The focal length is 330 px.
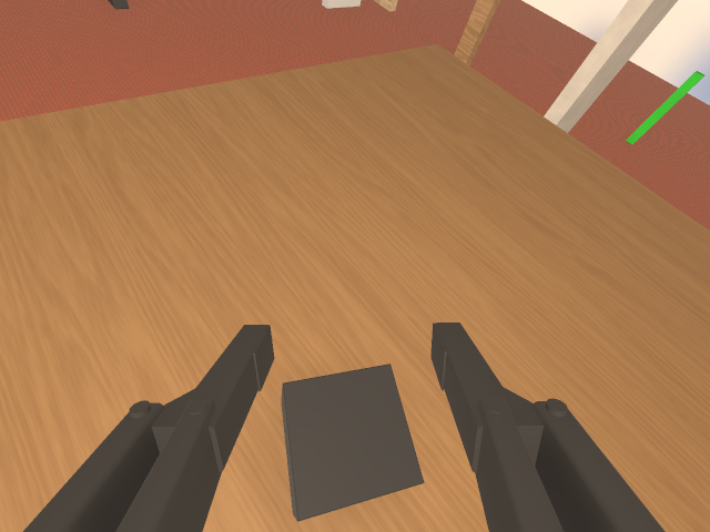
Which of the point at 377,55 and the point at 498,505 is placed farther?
the point at 377,55

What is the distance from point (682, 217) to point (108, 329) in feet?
2.85

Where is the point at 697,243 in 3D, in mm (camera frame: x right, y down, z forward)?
(575, -38, 548)

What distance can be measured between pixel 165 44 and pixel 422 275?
2.10 meters

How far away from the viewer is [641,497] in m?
0.30

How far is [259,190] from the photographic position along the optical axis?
1.363 feet

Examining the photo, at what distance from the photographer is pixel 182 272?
332 millimetres

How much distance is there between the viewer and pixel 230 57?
5.899ft

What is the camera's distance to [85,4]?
1.79m

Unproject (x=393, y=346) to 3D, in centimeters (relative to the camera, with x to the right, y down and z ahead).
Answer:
(3.9, 8.2, 33.4)

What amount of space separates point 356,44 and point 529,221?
88.25 inches

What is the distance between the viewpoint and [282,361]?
303 millimetres

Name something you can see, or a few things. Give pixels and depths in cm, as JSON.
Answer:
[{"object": "box", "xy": [346, 440], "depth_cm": 22.0}]

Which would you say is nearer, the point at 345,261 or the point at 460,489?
the point at 460,489

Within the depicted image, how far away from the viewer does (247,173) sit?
428 millimetres

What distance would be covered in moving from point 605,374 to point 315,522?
13.46 inches

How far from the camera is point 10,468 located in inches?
8.90

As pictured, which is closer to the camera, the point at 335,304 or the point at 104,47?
the point at 335,304
